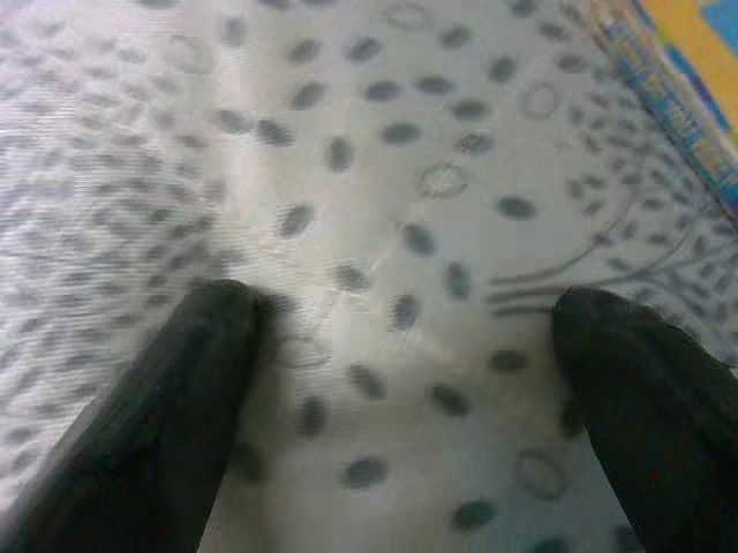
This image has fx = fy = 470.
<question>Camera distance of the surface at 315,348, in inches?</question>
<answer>~3.8in</answer>
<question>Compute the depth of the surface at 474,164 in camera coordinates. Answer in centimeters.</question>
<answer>~11.1cm</answer>
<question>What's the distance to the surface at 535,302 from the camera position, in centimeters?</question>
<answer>~10.2cm</answer>
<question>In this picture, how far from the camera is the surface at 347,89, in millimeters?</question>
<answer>~112mm</answer>
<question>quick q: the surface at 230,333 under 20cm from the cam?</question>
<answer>yes</answer>
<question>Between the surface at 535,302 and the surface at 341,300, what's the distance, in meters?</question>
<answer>~0.042m</answer>
